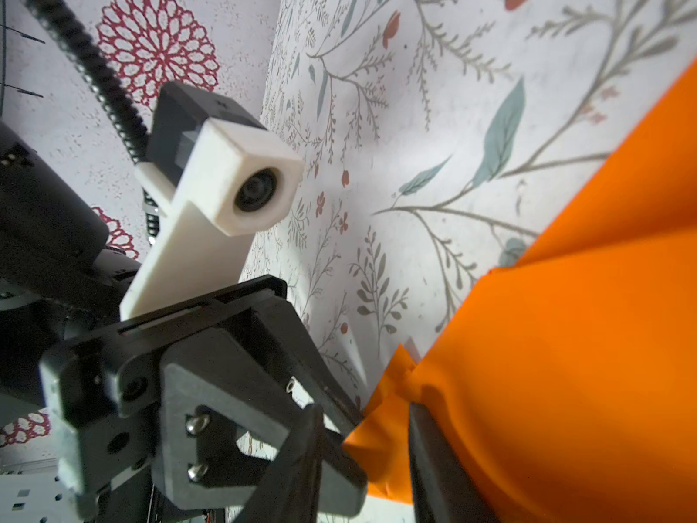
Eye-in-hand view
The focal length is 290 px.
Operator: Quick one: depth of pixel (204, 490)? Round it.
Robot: 12 centimeters
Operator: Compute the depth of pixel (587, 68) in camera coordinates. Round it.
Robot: 6 centimeters
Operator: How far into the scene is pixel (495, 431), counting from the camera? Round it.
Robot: 7 centimeters
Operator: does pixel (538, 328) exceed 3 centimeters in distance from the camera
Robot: yes
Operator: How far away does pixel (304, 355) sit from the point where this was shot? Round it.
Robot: 13 centimeters
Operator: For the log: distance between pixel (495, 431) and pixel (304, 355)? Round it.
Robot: 8 centimeters
